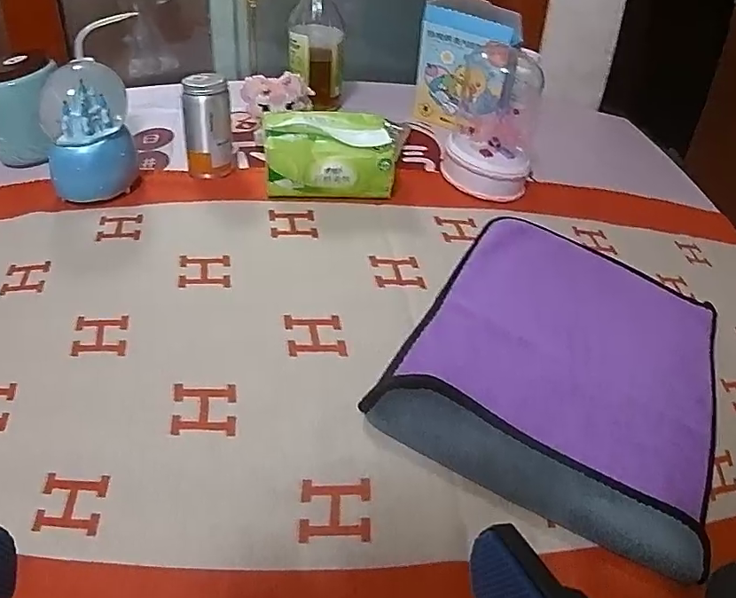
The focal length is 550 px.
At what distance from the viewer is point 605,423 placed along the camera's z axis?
1.350 ft

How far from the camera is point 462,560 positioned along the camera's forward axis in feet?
1.049

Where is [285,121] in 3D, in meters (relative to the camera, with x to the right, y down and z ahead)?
(-0.079, -0.190, 0.557)

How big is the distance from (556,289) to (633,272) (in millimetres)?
128

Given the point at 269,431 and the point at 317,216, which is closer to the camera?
the point at 269,431

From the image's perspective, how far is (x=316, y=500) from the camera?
0.335 m

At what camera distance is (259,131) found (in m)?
0.642

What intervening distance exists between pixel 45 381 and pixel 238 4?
696 mm

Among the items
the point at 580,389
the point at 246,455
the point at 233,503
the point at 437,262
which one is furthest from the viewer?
the point at 437,262

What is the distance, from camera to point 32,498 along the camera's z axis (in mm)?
295

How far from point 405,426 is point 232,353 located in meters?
0.145

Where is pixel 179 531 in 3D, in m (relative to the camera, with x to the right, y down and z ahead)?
(-0.113, 0.144, 0.302)

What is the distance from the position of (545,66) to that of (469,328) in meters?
0.675

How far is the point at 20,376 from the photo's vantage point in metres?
0.363

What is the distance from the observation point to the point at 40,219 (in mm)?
509

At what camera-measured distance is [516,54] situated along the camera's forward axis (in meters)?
0.557

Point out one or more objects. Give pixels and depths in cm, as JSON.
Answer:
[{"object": "tabletop", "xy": [152, 342], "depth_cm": 40.8}, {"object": "snow globe", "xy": [92, 146], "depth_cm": 49.9}]

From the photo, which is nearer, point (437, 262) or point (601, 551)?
point (601, 551)
